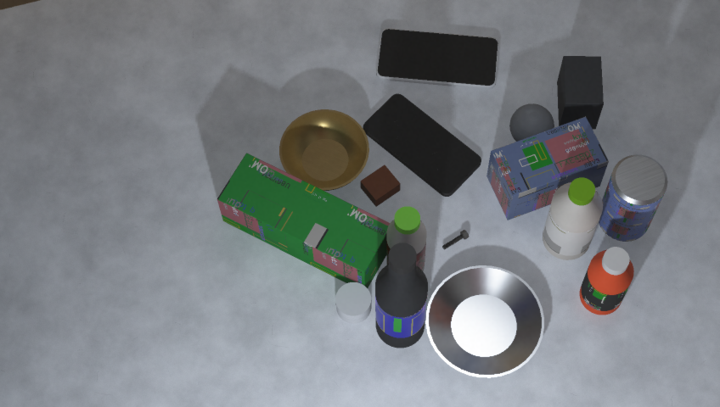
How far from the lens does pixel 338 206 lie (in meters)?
1.635

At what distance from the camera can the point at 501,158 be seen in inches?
65.02

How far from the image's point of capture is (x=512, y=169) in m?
1.645

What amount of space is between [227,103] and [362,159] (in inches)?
8.02

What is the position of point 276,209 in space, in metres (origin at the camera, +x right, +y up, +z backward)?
(-0.102, -0.008, -1.634)

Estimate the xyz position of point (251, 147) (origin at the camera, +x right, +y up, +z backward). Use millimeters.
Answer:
(-141, 73, -1748)

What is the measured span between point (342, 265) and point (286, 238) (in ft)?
0.256

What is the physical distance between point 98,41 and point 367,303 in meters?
0.531

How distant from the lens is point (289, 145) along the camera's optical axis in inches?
67.97

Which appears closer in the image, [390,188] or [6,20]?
[390,188]

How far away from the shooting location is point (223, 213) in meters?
1.677

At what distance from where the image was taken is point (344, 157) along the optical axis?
173.5cm

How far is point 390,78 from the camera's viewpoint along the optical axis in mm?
1777

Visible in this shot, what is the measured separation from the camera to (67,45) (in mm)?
1814

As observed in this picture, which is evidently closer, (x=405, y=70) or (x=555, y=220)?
(x=555, y=220)

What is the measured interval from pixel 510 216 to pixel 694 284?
241mm

